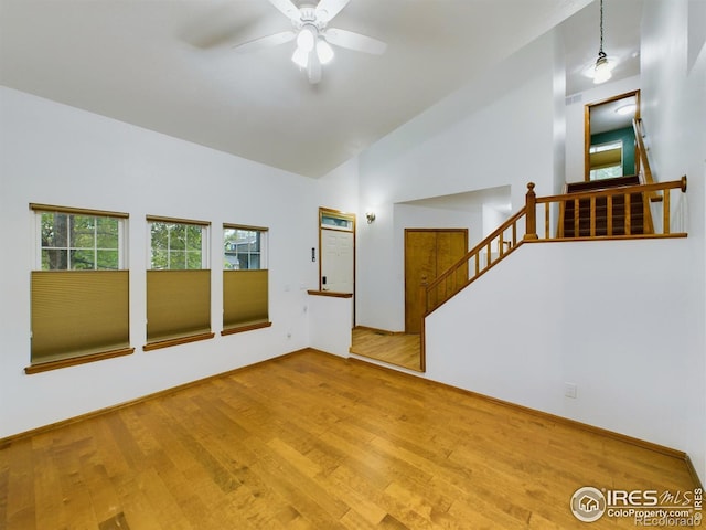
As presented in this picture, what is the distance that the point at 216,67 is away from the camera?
2514 mm

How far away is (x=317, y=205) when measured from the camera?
503 cm

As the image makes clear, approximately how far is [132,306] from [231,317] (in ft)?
3.68

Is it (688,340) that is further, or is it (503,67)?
(503,67)

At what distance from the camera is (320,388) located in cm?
341

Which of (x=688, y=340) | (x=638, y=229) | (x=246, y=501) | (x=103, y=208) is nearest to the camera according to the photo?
(x=246, y=501)

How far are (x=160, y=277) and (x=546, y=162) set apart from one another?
5020mm

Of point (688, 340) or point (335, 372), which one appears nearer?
point (688, 340)

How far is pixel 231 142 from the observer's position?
3.58 metres

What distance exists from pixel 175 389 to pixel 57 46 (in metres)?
3.28

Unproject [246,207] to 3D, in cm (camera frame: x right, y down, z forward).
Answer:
(-148, -81, 397)

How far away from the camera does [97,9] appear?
194 centimetres

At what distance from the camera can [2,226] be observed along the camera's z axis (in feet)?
7.59

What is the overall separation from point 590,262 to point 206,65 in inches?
150

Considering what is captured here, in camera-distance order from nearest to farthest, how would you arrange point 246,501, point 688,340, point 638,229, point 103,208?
point 246,501
point 688,340
point 103,208
point 638,229

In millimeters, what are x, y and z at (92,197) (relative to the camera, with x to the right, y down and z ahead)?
(-2502, -651, 2729)

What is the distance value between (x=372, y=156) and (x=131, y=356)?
4.92 metres

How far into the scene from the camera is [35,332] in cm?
249

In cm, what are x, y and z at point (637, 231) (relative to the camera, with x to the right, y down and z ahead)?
(384, -45, 384)

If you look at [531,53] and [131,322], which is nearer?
[131,322]

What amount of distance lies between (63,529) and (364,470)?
1.79 meters

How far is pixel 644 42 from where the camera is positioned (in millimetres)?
4211

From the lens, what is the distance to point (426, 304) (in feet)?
11.7
